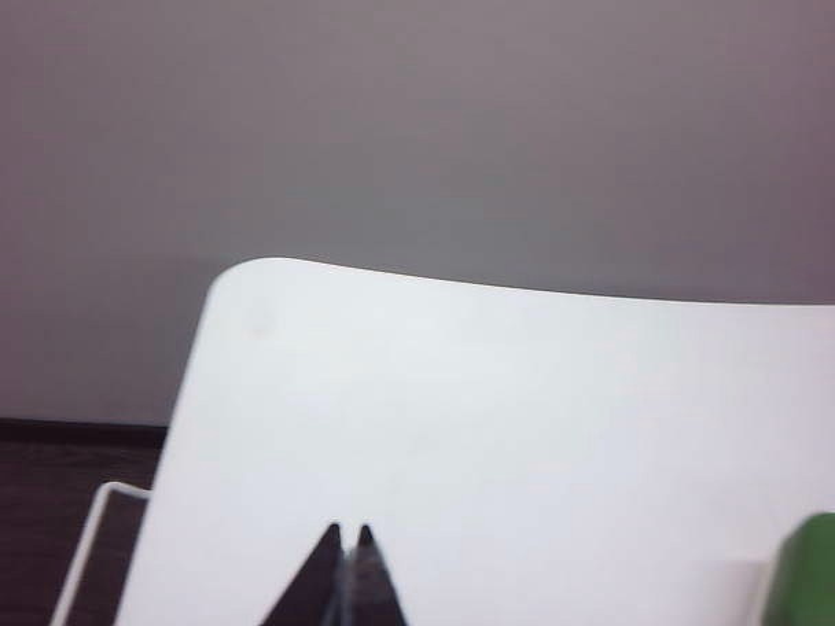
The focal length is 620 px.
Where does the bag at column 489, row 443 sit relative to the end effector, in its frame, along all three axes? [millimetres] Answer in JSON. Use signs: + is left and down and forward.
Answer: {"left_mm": null, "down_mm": null, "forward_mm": null}
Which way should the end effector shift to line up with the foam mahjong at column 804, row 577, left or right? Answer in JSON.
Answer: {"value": "right"}
